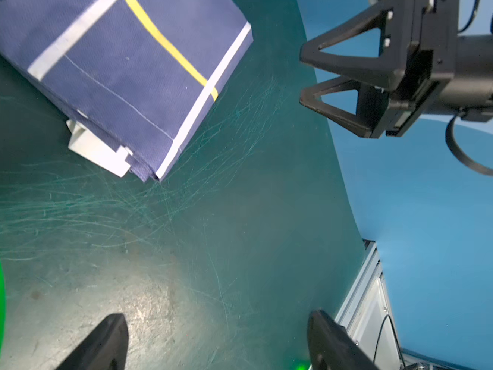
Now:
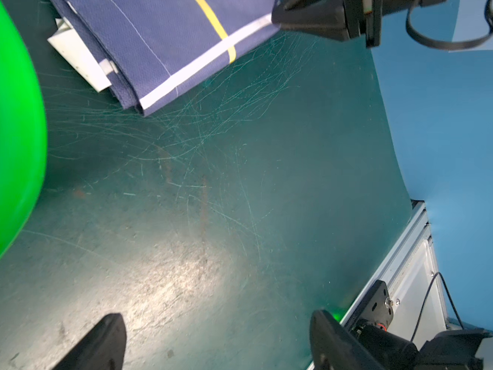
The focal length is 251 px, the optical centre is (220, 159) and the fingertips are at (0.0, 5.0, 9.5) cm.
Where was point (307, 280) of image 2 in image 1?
[274, 340]
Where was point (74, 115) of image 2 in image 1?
[34, 212]
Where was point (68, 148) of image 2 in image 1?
[25, 248]
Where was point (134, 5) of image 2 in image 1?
[127, 84]
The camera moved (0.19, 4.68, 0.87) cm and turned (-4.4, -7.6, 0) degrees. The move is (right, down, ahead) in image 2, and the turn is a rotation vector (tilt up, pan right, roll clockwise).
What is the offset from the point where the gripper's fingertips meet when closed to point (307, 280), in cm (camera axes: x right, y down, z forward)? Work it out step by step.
Match in image 1: (274, 340)
Lens distortion: small, but non-square pixels can throw off triangulation
Estimated depth ≈ 29.9 cm
Right of the camera ≈ 10.4 cm
Down from the camera ≈ 13.5 cm
From the fingertips = (right, down, depth) - fingertips = (10.4, 13.5, 29.9) - (0.0, 5.0, 9.5) = (10.4, 8.5, 20.4) cm
Would the fingertips close on that exact spot? no
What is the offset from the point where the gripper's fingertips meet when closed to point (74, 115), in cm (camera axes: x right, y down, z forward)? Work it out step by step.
Match in image 1: (34, 212)
Lens distortion: small, but non-square pixels can throw off triangulation
Estimated depth ≈ 17.1 cm
Right of the camera ≈ -10.0 cm
Down from the camera ≈ -2.8 cm
From the fingertips = (right, down, depth) - fingertips = (-10.0, -2.8, 17.1) - (0.0, 5.0, 9.5) = (-10.0, -7.8, 7.6) cm
Would the fingertips close on that exact spot? no
